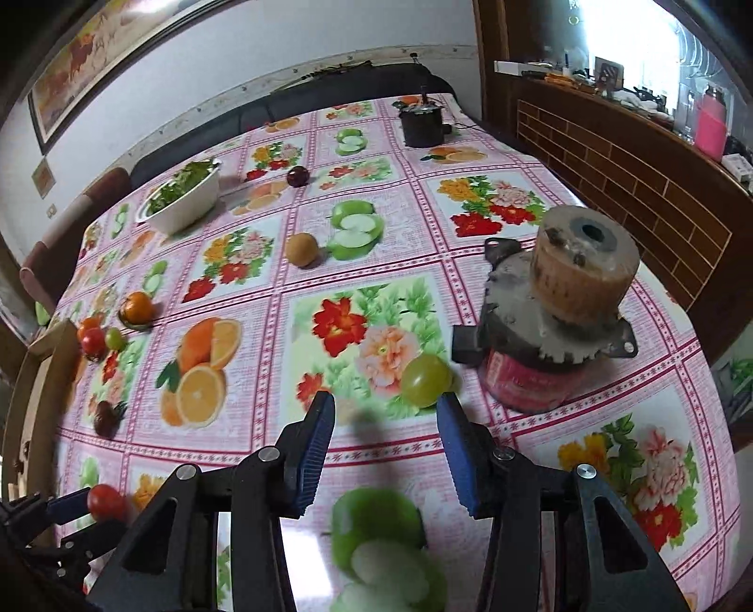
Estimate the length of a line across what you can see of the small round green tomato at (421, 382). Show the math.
Real size ~ 2.5 cm
Endpoints: (404, 399), (444, 362)
Apparent size = sqrt((444 - 404)**2 + (399 - 362)**2) = 54 px
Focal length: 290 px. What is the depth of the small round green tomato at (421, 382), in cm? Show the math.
Depth = focal length * real size / apparent size = 290 * 2.5 / 54 = 13.4 cm
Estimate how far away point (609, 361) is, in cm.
12.6
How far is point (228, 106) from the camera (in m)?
1.088
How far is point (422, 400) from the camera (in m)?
0.129
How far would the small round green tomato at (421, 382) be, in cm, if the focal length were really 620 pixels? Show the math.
Depth = focal length * real size / apparent size = 620 * 2.5 / 54 = 28.7 cm
